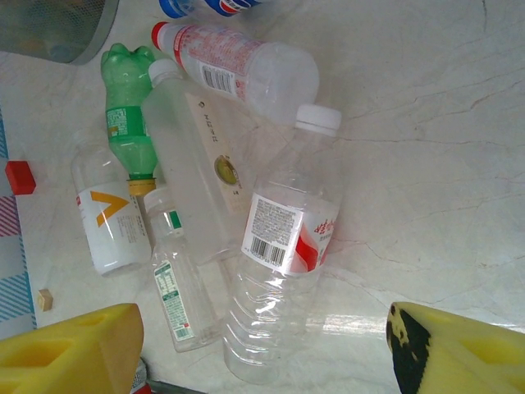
Prompt: If the green bottle at pixel (125,67) slid into the white cap at pixel (314,118), which way would the white cap at pixel (314,118) get knocked from the camera's view, right or left?
Response: Right

Prompt: Shifting the white cap at pixel (314,118) which way, left or right in the camera view, would widen the horizontal gap between it and the green bottle at pixel (125,67)?
Response: Right

Prompt: A robot reported the white cap at pixel (314,118) as the less distant object compared with the green bottle at pixel (125,67). Was that report accurate?
Response: Yes

